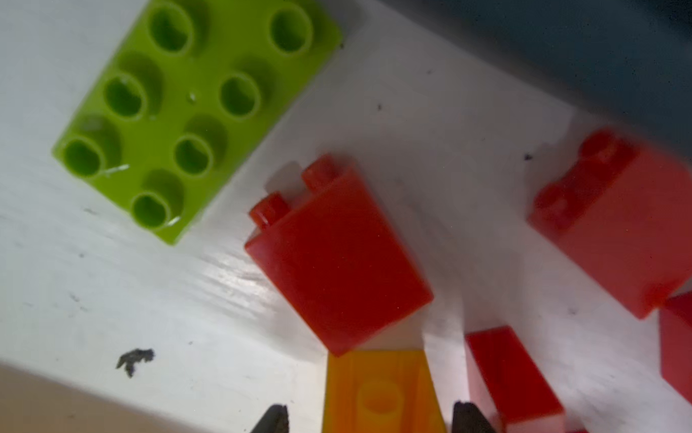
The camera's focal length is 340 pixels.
Of the flat green plate at (194, 86) and the spot at (265, 286), the one nearer the lens is the flat green plate at (194, 86).
Measured point to point, the spot at (265, 286) and the flat green plate at (194, 86) are 2 inches apart.
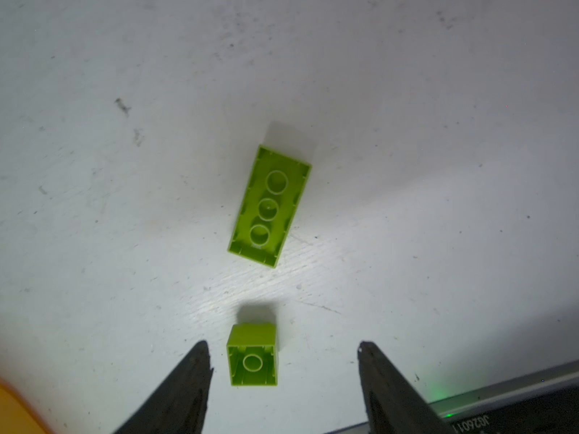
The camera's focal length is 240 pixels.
Of the spot at (161, 97) and the small square green brick at (252, 356), the one nearer the lens is the spot at (161, 97).
Measured point to point, the long green brick at (270, 206) and the small square green brick at (252, 356) are 4 inches apart.
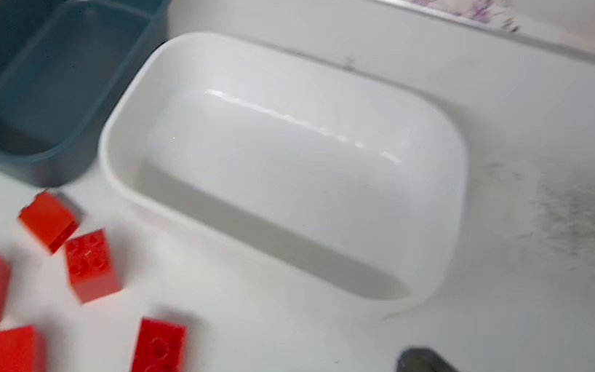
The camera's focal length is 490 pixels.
Of the red brick at (154, 364) and the spot at (542, 247), the one nearer the lens is the red brick at (154, 364).
Measured point to point, the spot at (230, 159) and the red brick at (154, 364) are 7 inches apart.
